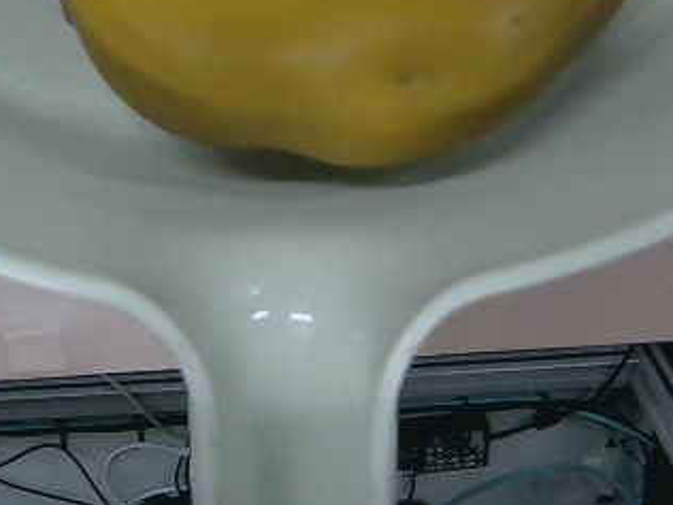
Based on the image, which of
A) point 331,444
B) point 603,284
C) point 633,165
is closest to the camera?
point 331,444

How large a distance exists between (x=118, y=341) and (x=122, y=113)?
1.048ft

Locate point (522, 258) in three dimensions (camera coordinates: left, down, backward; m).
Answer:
(-0.027, 0.001, -0.149)

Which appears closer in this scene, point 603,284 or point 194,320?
point 194,320

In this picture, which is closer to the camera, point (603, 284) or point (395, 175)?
point (395, 175)

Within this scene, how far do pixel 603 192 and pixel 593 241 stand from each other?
1.3 centimetres

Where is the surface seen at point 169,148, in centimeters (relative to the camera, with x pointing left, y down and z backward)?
(3.2, -2.0, -18.5)

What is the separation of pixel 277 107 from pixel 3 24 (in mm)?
68

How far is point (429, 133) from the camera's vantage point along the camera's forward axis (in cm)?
15.1

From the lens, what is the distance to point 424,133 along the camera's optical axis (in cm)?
15.0

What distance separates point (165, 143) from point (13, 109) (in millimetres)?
29

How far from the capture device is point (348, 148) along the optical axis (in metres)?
0.152

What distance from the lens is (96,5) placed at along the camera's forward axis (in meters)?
0.146

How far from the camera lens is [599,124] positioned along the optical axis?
0.176 m

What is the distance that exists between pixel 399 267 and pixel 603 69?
0.061 metres

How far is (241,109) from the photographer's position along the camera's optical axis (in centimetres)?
14.9

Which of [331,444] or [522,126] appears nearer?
[331,444]

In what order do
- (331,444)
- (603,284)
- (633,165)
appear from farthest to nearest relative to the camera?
(603,284) → (633,165) → (331,444)

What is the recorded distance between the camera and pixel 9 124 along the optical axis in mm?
175

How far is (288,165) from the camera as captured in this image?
0.182 metres

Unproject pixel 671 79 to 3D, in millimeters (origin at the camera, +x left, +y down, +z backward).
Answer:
(-57, -30, -176)

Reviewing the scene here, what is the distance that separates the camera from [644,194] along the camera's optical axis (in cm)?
15.5

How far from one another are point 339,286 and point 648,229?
0.148 feet
